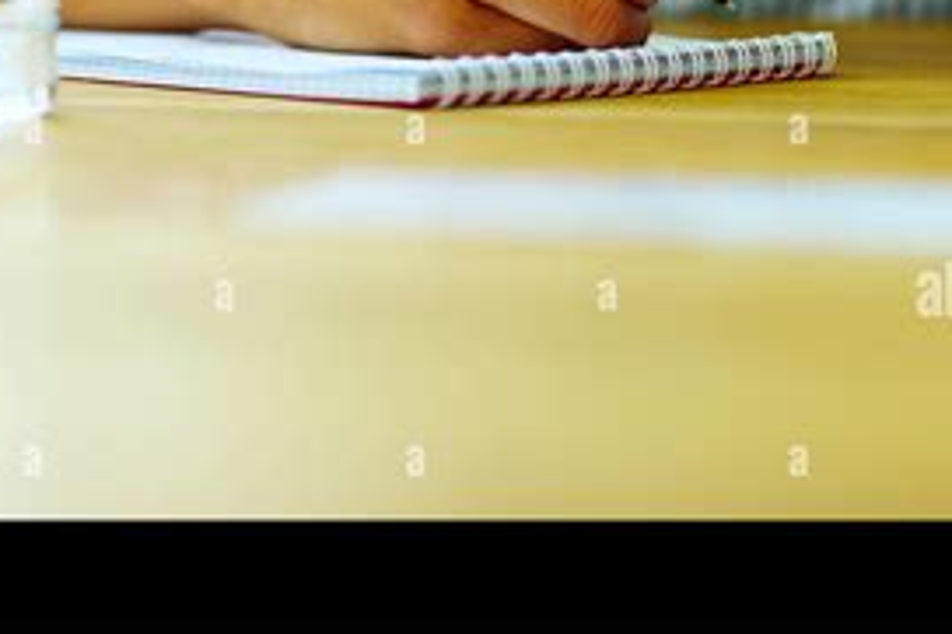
What's the real length of the spiral notebook, longest dimension?
17.4 cm
Depth of the spiral notebook from the viewer?
69.7 cm
